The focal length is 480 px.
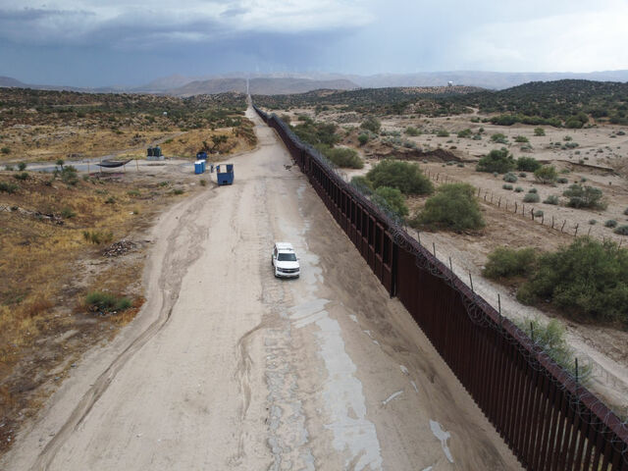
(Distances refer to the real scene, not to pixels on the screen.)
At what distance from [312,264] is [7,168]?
105 ft

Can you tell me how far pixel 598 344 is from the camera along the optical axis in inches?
581

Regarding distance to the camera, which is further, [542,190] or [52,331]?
[542,190]

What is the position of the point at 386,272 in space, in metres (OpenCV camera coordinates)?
(2.70, 1.38, 17.97)

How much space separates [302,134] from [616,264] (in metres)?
52.4

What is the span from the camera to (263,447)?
32.4ft

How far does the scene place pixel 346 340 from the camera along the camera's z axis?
1418 centimetres

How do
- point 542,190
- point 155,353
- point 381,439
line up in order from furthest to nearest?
point 542,190 > point 155,353 > point 381,439

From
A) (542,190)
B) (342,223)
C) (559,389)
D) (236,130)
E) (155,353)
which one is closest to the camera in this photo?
(559,389)

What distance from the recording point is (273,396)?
454 inches

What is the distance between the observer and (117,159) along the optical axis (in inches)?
2144

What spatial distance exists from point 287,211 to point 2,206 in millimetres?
15711

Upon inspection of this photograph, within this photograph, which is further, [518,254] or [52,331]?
[518,254]

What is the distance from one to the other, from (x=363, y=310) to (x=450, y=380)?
4641 mm

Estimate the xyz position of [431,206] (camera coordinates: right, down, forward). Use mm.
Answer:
(6839, -1688, 28031)

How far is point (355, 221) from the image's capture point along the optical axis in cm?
2362

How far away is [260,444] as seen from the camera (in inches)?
393

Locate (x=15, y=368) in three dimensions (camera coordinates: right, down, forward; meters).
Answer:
(-7.96, 3.54, 12.80)

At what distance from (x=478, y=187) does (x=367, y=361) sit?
3206cm

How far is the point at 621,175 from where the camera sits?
155ft

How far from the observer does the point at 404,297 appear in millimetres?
16297

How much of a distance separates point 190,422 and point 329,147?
4909 cm

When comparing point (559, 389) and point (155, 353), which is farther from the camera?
point (155, 353)
